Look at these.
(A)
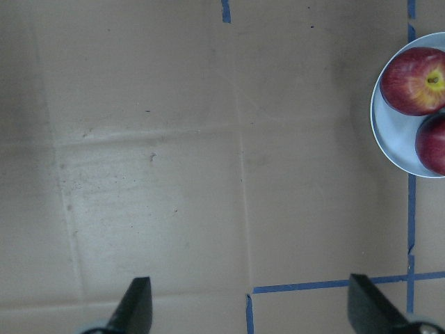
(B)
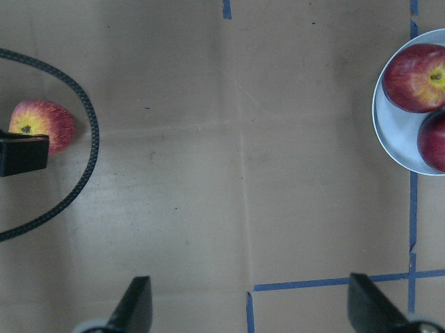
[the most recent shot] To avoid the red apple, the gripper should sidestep right.
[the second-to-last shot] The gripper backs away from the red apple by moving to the left.
